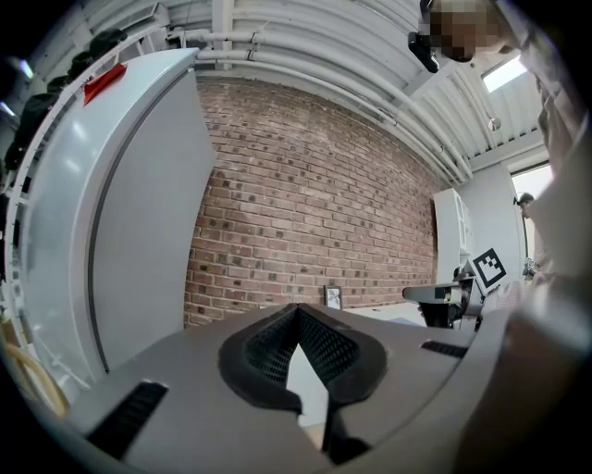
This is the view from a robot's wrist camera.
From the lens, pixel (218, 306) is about 0.637 m away.
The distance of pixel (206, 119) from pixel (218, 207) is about 0.700 m.
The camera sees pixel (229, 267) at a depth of 0.678 m.
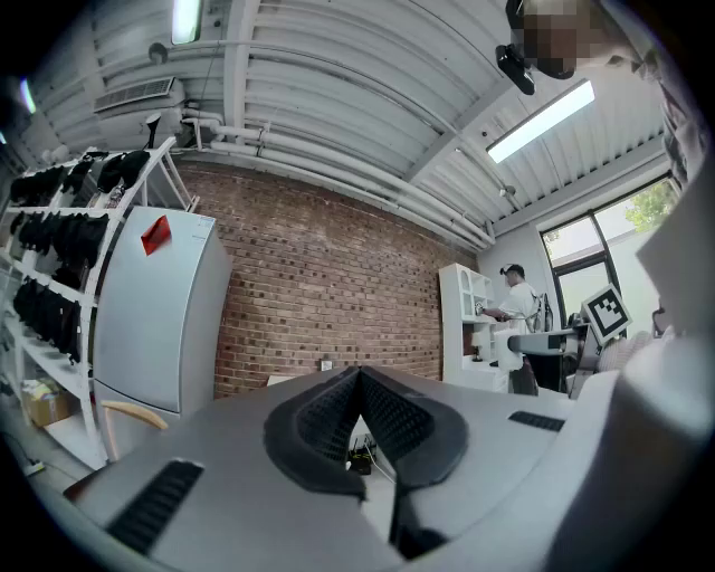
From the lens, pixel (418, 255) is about 1.969 m away.
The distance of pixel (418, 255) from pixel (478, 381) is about 1.510 m.
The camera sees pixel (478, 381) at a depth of 1.258 m.
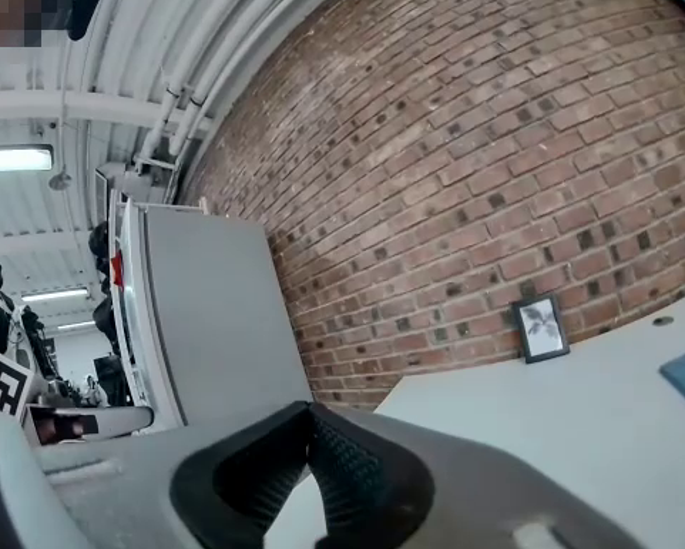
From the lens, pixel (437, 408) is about 0.413 m away.
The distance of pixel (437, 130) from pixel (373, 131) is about 0.214 m.
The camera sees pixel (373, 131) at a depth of 0.686 m.
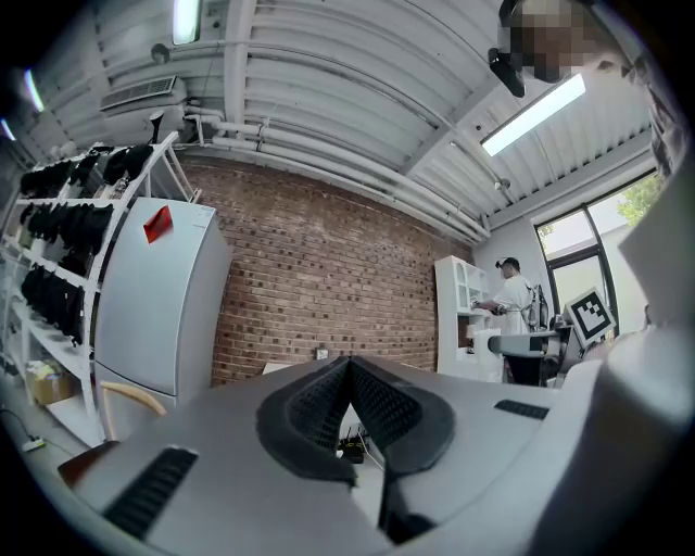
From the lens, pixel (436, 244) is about 2.114 m away.
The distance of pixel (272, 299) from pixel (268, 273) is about 0.209 m.
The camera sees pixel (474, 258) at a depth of 2.516 m.
